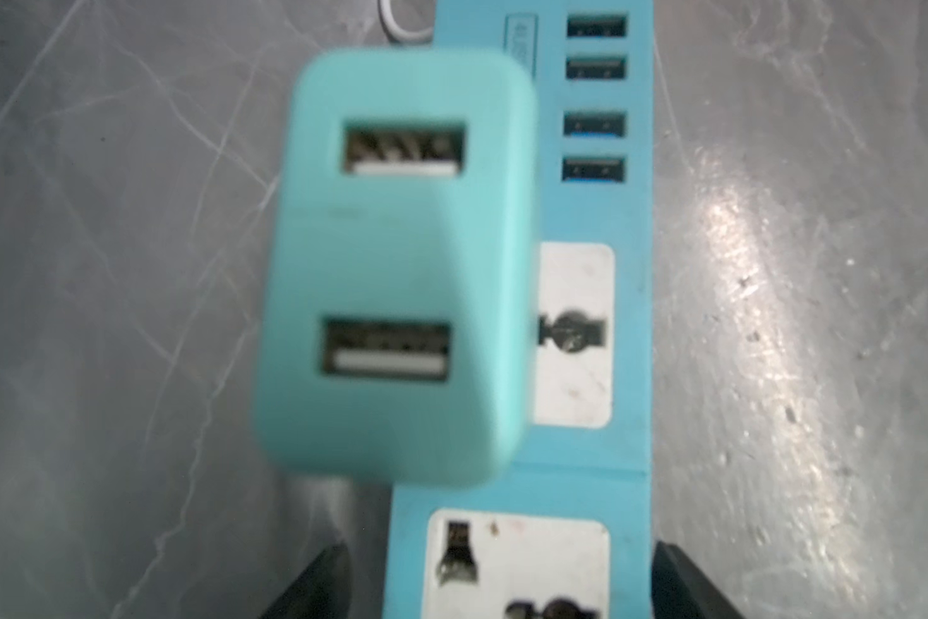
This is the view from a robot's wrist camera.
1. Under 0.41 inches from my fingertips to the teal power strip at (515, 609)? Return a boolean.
False
